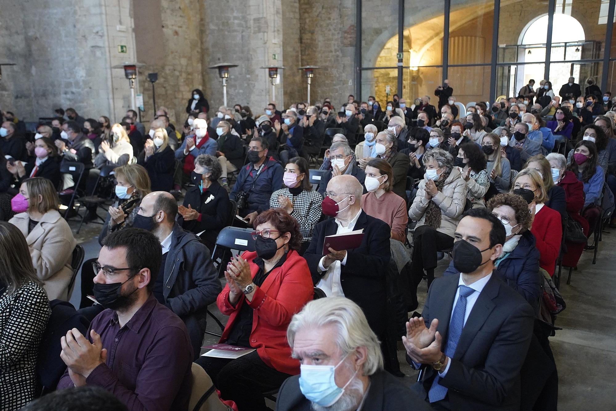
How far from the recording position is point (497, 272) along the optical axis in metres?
2.91

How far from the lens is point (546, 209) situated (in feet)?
12.1

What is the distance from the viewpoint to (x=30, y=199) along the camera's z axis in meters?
3.80

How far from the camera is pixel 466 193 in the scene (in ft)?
14.9

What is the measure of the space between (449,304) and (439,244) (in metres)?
1.96

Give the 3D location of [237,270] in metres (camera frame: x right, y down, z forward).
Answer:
(-0.33, 0.31, 2.52)

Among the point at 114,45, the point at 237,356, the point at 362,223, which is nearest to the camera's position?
the point at 237,356

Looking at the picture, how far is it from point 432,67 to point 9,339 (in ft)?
61.6

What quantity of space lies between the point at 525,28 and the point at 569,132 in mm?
10080

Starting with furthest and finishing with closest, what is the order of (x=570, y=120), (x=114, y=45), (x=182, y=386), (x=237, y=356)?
1. (x=114, y=45)
2. (x=570, y=120)
3. (x=237, y=356)
4. (x=182, y=386)

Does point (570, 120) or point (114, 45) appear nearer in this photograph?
point (570, 120)

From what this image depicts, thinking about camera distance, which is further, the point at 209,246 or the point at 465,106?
the point at 465,106

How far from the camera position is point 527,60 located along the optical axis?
17.9 meters

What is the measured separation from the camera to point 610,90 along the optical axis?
1711 cm

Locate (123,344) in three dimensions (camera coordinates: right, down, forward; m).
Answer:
(-0.72, 0.54, 2.09)

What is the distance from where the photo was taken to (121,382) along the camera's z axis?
2.06m

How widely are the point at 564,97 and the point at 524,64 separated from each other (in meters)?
3.96

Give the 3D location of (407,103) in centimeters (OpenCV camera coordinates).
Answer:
(363, -375, 1967)

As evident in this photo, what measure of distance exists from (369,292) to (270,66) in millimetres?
14130

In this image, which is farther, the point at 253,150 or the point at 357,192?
the point at 253,150

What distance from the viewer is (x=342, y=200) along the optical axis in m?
3.45

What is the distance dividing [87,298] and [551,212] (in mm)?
3113

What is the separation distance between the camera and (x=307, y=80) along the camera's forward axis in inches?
815
